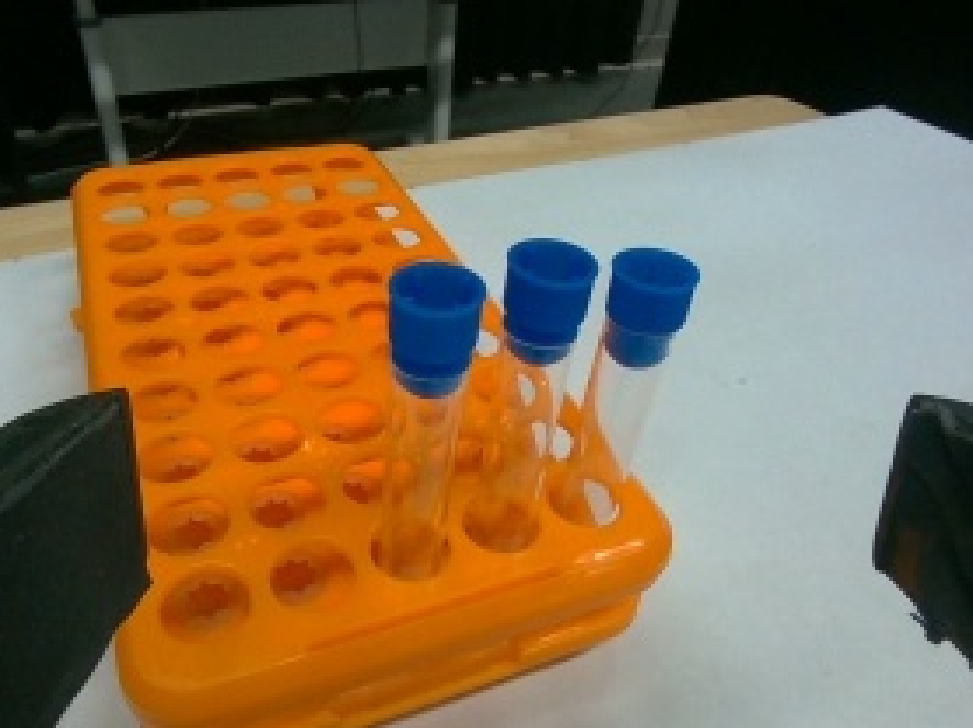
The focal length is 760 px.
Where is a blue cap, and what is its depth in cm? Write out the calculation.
Position in the image: (435, 288)
Edge pixels: (437, 264), (437, 393)
Apparent size = 393 - 264 = 129 px
True size ≈ 2.2 cm
Distance = focal length · true size / apparent size = 760 · 2.2 / 129 = 13.0 cm
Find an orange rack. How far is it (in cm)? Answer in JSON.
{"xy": [285, 645], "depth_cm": 15.0}
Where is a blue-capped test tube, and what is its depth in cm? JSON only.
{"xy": [652, 288], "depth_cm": 14.0}
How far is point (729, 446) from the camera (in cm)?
27.4
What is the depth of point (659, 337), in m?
0.15
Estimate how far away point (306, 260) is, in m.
0.26
